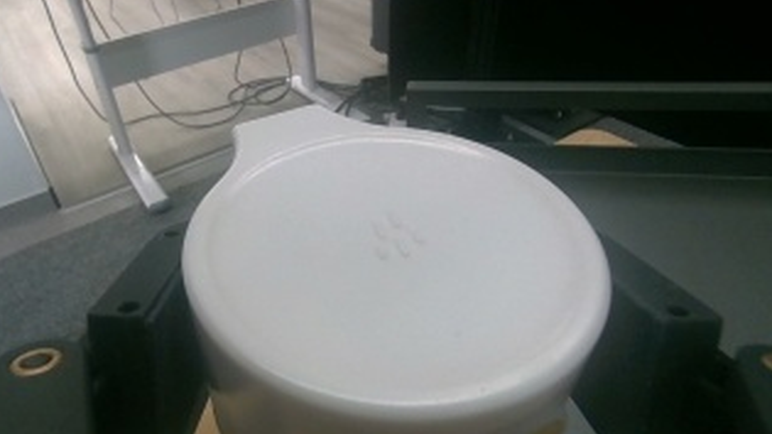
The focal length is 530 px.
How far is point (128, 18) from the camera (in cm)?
276.7
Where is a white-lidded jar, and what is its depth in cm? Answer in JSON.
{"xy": [398, 268], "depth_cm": 7.2}
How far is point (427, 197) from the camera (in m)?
0.08
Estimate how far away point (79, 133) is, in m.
2.12
